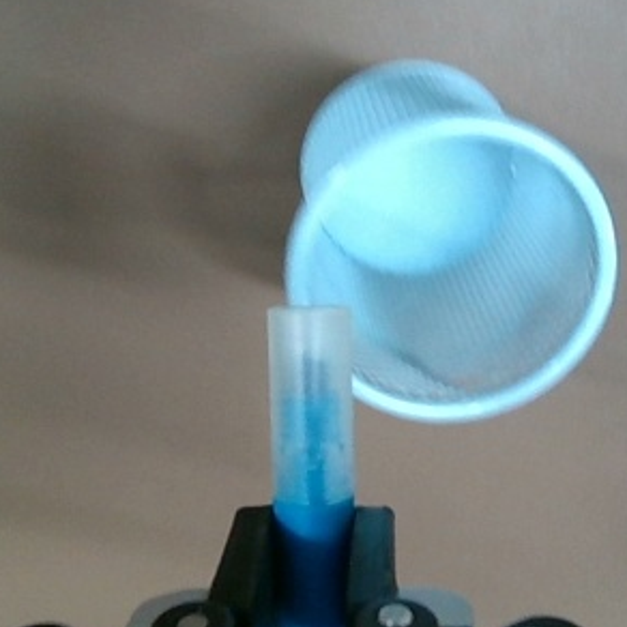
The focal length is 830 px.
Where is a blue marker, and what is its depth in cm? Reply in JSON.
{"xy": [308, 338], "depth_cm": 14.0}
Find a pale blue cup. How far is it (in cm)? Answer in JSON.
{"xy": [451, 224], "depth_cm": 31.2}
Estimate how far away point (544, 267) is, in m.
0.263
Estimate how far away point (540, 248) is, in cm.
27.1
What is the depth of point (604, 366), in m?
0.346
